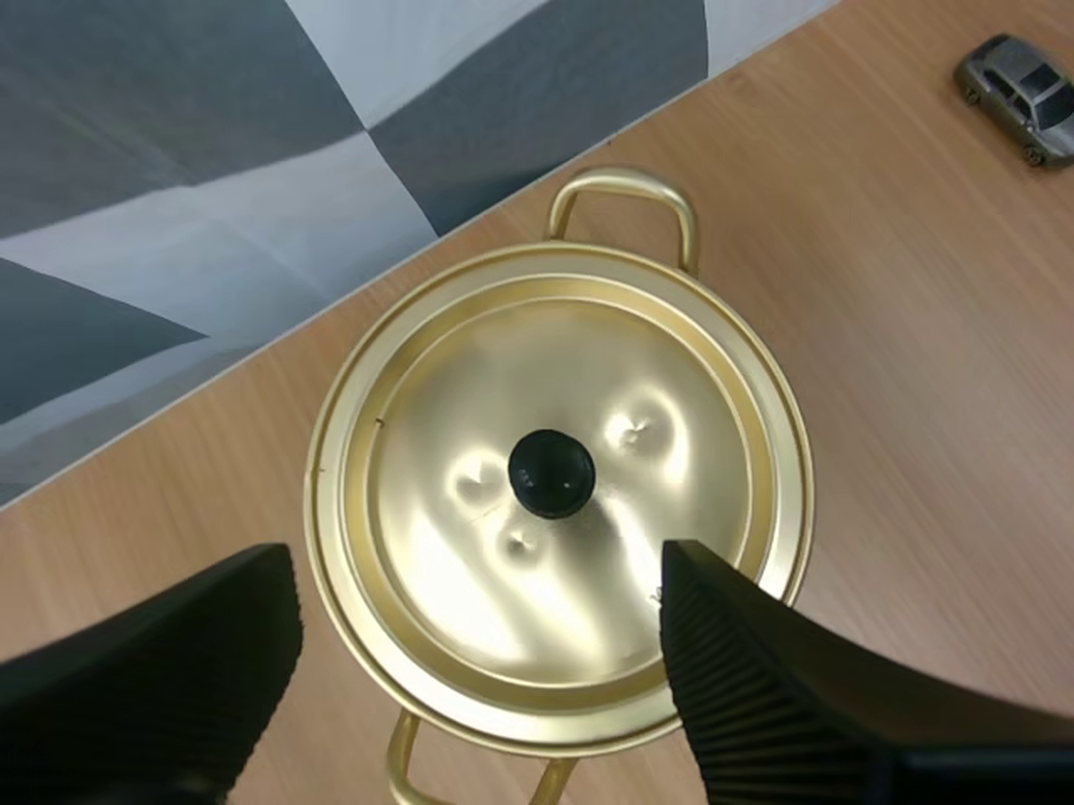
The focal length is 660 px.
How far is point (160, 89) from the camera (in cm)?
21.0
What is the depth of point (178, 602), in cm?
8.7
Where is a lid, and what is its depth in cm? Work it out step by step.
Pixel: (489, 555)
Edges: (420, 286), (671, 732)
Span in the image = sqrt((671 - 420)**2 + (732 - 286)**2) = 512 px
Physical span ~ 17.3 cm
Depth = focal length * physical span / span in the image = 660 * 17.3 / 512 = 22.3 cm
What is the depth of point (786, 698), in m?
0.07
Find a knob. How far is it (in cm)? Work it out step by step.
Pixel: (549, 475)
Edges: (551, 430), (551, 519)
Span in the image = 519 - 430 = 89 px
Physical span ~ 2.7 cm
Depth = focal length * physical span / span in the image = 660 * 2.7 / 89 = 20.0 cm
